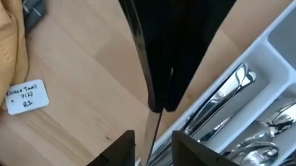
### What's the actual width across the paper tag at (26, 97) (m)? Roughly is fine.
Just about 0.04 meters.

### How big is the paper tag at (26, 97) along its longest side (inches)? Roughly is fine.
Estimated 2 inches.

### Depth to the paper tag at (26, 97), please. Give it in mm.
That's 246 millimeters.

